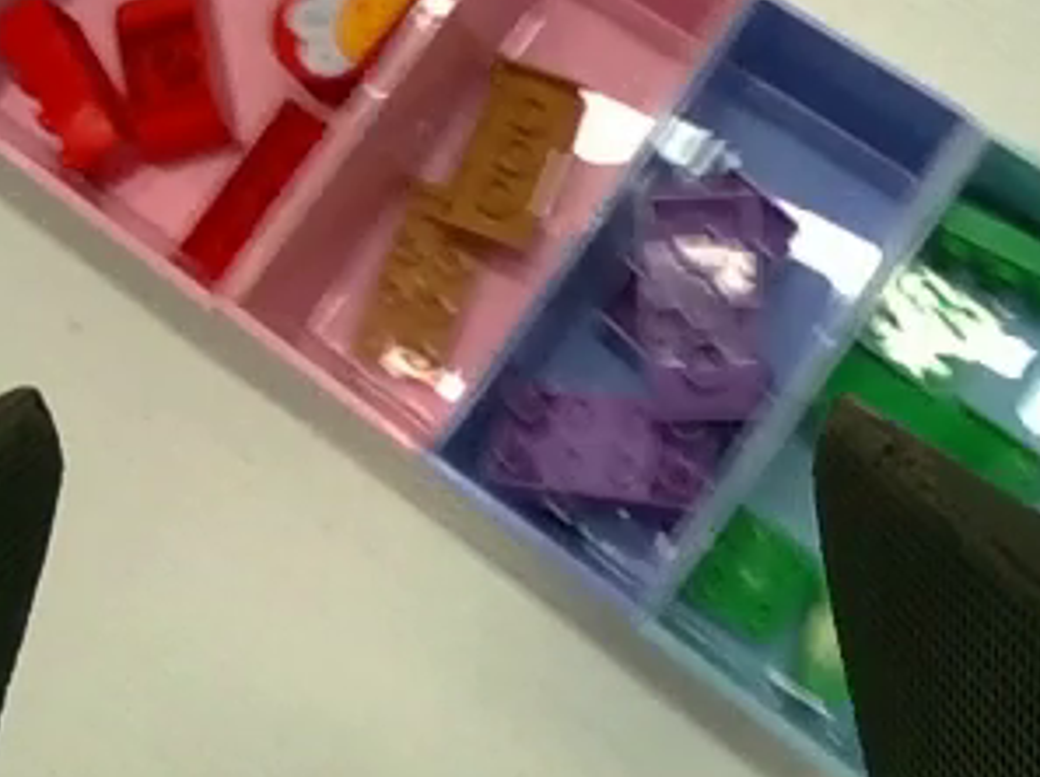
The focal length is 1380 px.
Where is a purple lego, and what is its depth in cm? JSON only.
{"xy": [586, 446], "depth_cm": 40.1}
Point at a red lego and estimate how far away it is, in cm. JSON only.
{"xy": [166, 33], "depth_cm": 47.7}
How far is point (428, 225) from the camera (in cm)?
45.9
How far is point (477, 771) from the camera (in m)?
0.44
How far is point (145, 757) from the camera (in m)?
0.45
